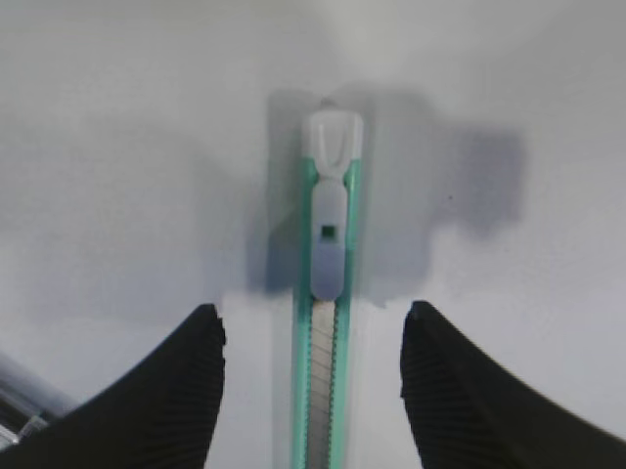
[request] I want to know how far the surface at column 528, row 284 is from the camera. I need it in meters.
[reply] It's 0.141 m away.
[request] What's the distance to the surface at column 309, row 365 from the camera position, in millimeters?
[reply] Close to 138 mm.
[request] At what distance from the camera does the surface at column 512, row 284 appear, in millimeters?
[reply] Around 141 mm.
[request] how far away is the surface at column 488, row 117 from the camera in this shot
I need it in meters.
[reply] Maybe 0.128 m.
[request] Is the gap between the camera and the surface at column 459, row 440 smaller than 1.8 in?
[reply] no
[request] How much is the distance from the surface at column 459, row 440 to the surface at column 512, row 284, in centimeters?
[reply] Estimated: 7.0 cm.
